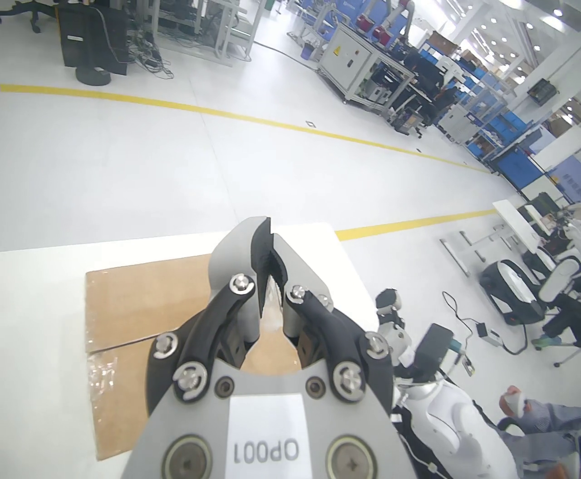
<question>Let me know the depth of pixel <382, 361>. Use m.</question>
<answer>I'd estimate 0.072 metres.</answer>
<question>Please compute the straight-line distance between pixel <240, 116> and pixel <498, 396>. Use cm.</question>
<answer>~342.4 centimetres</answer>
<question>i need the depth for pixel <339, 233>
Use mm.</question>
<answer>The camera is 1864 millimetres from pixel <339, 233>.</answer>
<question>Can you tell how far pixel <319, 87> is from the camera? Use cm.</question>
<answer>Looks like 382.0 centimetres.</answer>
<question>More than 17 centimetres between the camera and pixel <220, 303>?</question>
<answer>No</answer>
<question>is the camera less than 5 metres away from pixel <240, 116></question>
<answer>Yes</answer>
